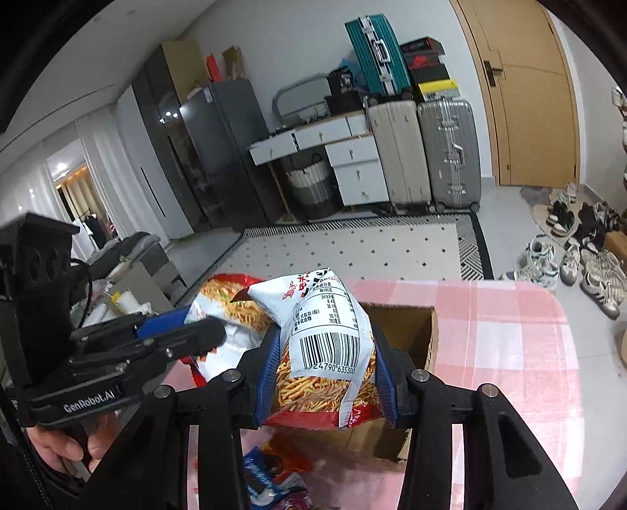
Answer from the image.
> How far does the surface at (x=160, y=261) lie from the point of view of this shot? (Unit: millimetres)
~1744 mm
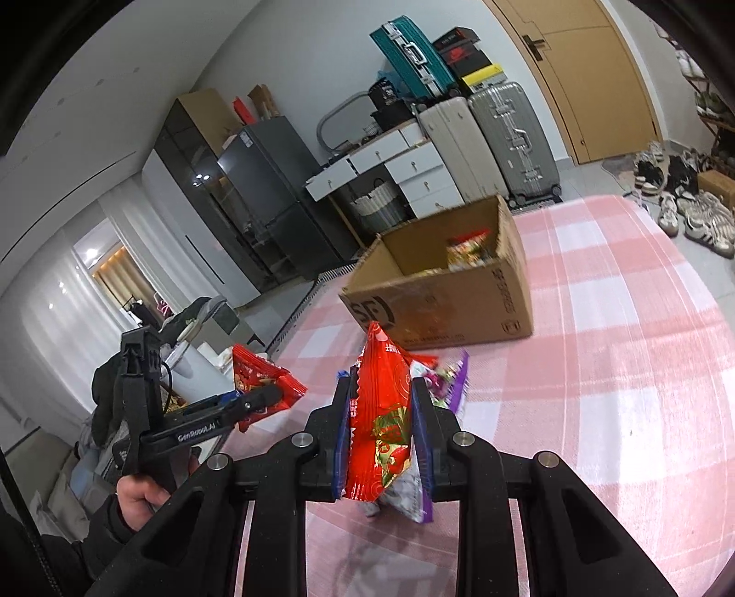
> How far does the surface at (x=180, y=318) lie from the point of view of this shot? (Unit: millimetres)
~1824 mm
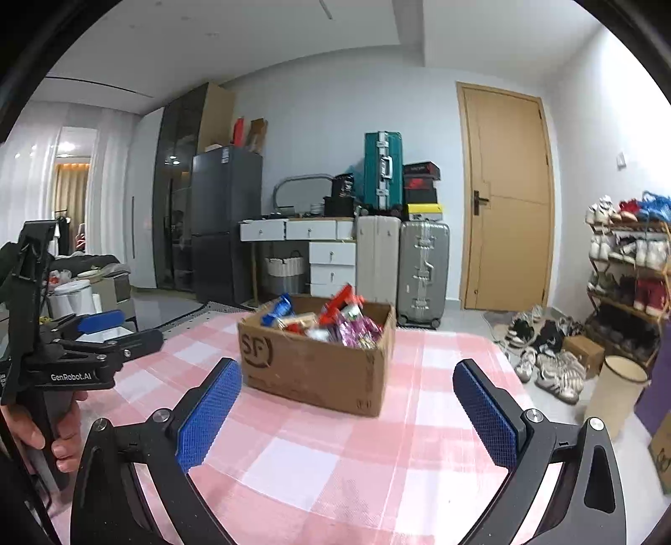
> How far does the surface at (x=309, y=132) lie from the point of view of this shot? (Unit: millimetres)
~2501 mm
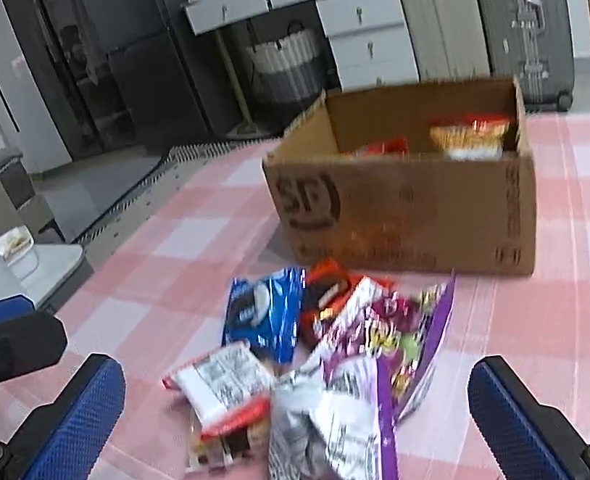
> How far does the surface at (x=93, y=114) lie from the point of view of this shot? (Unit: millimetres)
~2924 mm
